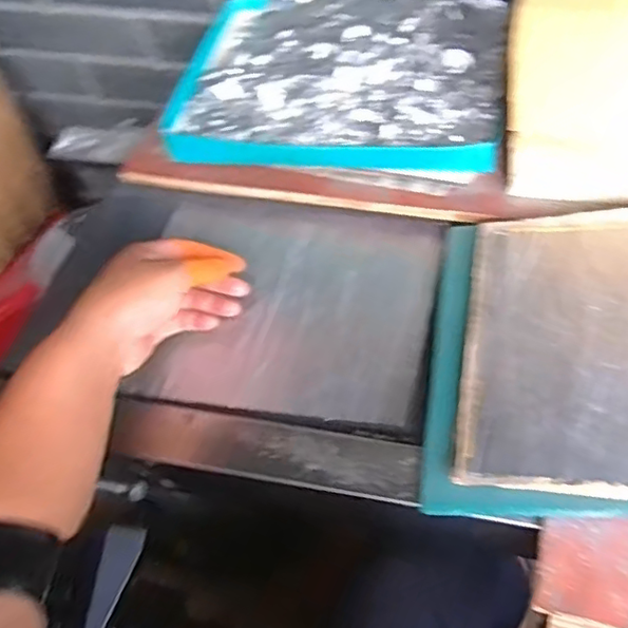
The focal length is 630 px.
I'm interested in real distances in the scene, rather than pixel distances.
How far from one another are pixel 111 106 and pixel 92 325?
636 mm

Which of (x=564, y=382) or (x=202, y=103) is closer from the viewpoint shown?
(x=564, y=382)

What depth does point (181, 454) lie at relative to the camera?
0.485 metres

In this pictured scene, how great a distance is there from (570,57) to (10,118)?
0.766 metres

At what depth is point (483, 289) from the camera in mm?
451

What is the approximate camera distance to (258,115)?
0.604 m

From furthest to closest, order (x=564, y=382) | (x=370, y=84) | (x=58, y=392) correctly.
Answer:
1. (x=370, y=84)
2. (x=58, y=392)
3. (x=564, y=382)

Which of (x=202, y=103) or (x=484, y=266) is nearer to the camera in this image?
(x=484, y=266)

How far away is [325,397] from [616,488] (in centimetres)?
22.9

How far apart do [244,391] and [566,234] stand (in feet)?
0.906

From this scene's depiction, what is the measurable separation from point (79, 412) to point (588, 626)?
1.092 feet

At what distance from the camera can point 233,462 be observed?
466mm

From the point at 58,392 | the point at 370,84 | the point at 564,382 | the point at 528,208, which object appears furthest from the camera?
the point at 370,84

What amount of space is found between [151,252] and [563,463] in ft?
1.058

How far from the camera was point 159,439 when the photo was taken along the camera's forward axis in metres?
0.492

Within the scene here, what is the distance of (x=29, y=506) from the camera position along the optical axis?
403 mm

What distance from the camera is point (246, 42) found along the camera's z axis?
2.274ft

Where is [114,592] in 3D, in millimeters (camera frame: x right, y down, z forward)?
(-112, 164, 398)

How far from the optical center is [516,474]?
36.6 centimetres

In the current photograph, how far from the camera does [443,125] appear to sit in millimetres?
555

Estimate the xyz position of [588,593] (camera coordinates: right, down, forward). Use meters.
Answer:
(0.160, 0.164, 0.342)

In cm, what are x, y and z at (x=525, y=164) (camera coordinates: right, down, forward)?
(16.9, -11.9, 48.4)

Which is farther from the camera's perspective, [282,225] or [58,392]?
[282,225]
